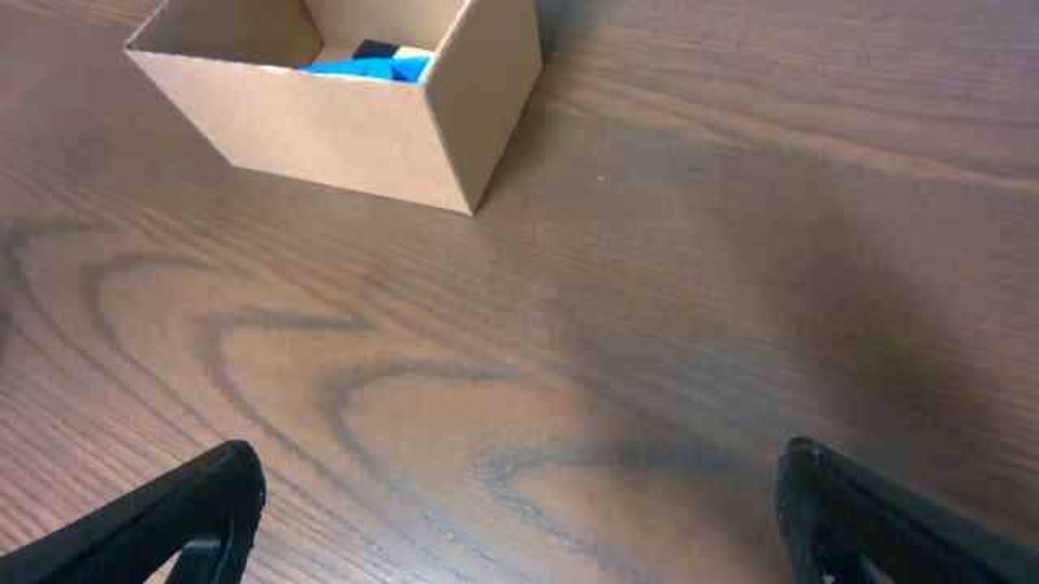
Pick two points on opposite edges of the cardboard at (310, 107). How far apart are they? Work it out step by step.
Physical size ≈ 21.1 cm
Endpoints: (179, 107), (521, 107)
Size in pixels = 521 - 179 = 342 px
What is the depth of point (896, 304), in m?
0.254
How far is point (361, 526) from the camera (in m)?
0.246
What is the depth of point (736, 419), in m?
0.241
